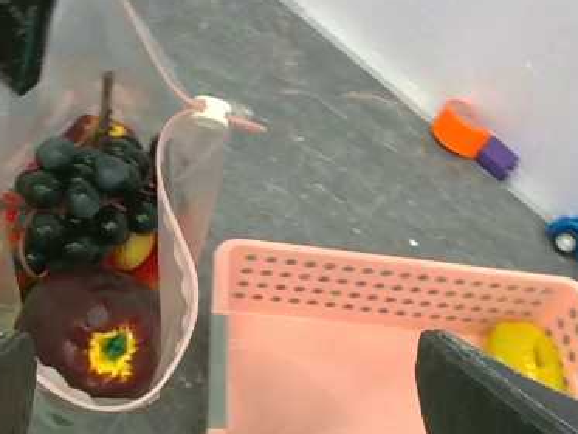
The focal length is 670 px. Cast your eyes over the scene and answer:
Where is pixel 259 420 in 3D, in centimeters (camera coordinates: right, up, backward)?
(-2.2, -14.9, -48.0)

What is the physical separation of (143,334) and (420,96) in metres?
0.570

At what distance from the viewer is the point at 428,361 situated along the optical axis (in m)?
0.143

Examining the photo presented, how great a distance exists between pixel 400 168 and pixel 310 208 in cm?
12.2

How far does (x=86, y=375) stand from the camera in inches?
10.76

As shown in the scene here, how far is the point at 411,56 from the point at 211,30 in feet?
0.756

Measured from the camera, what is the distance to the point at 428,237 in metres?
0.649

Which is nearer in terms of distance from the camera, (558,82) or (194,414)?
(194,414)

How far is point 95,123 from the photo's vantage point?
0.326 m

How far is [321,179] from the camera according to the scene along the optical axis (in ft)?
2.184

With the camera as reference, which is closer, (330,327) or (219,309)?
(219,309)

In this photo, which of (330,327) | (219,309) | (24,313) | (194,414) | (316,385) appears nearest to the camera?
(24,313)

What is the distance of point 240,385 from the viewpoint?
49.5 cm

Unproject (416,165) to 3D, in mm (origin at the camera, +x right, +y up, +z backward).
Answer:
(130, 52, -714)

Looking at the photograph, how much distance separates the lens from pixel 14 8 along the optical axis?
24.3cm

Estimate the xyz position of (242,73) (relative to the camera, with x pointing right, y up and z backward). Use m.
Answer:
(-0.052, 0.155, -0.742)

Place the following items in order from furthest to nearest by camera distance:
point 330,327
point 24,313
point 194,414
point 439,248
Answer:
point 439,248 > point 330,327 > point 194,414 > point 24,313

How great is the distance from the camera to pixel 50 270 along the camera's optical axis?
1.006 ft

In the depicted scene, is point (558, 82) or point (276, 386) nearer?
point (276, 386)

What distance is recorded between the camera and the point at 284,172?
0.657 m

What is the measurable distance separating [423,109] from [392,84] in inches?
1.92

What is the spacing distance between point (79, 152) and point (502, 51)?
52.3 centimetres

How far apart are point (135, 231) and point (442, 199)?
0.432 m
